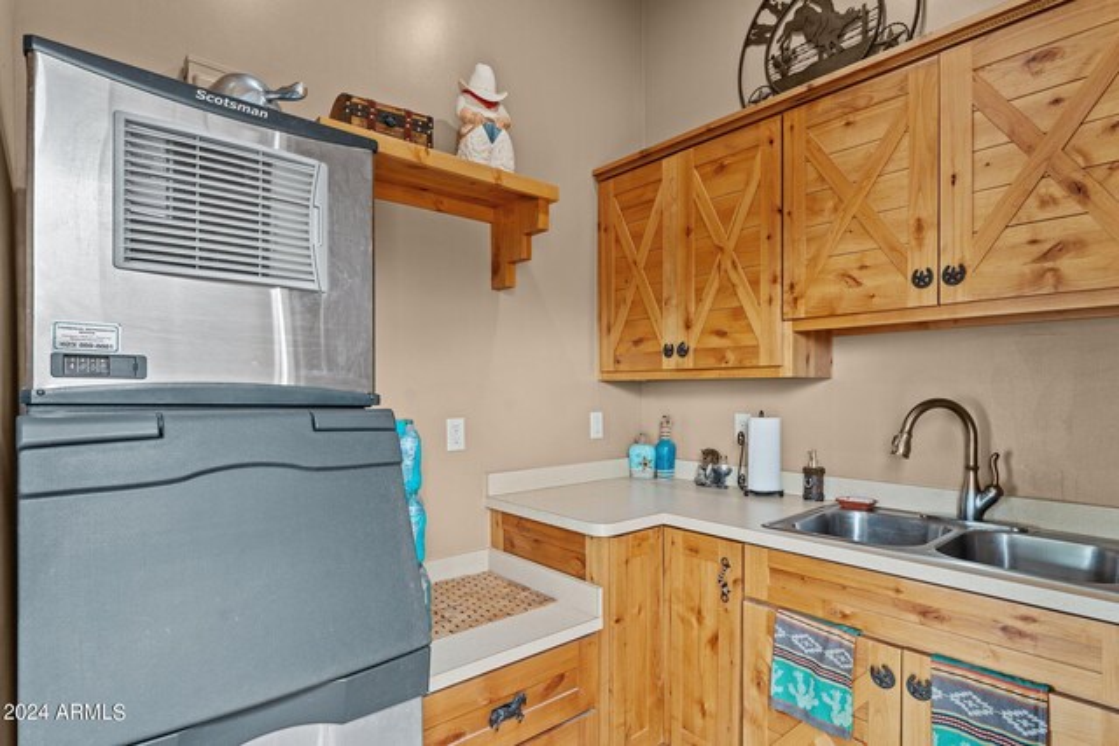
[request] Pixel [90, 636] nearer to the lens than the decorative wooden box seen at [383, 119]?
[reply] yes
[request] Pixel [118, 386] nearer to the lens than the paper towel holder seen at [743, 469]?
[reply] yes
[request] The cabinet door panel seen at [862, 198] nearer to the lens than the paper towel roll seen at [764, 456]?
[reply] yes
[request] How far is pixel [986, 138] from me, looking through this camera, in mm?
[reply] 1909 mm
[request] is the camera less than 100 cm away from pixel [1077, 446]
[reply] no
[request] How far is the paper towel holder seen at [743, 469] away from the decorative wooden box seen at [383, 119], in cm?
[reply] 177.2 cm
